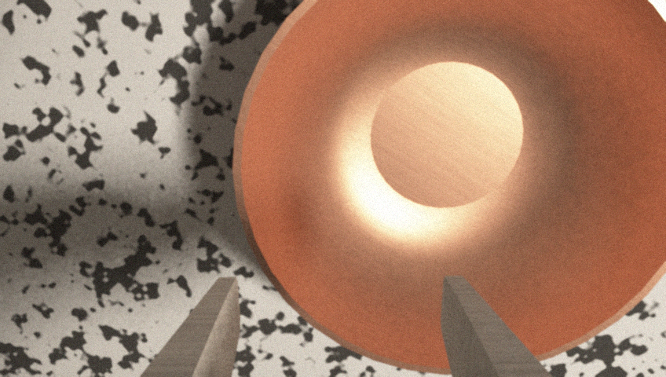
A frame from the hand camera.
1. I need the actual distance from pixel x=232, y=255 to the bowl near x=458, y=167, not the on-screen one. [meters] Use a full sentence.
The distance of pixel x=232, y=255 from the bowl near x=458, y=167 is about 0.114 m.
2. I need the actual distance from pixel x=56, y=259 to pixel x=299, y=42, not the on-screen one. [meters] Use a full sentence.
The distance of pixel x=56, y=259 from pixel x=299, y=42 is about 0.172 m.
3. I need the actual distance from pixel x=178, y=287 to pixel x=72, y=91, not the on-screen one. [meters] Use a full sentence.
The distance of pixel x=178, y=287 from pixel x=72, y=91 is about 0.104 m.
